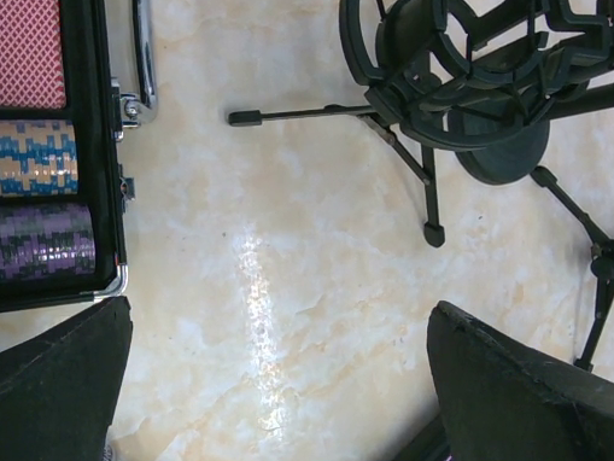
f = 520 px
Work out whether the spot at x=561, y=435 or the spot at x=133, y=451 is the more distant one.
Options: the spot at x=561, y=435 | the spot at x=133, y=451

the spot at x=133, y=451

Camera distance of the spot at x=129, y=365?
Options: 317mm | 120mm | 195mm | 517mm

317mm

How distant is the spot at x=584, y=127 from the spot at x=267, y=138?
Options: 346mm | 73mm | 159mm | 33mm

346mm

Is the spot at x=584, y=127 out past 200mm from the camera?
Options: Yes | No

Yes

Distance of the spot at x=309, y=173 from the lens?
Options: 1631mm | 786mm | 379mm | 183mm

379mm

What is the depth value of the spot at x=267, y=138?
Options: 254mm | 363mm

363mm

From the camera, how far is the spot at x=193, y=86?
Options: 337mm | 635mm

337mm

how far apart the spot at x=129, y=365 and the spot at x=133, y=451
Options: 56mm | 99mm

56mm

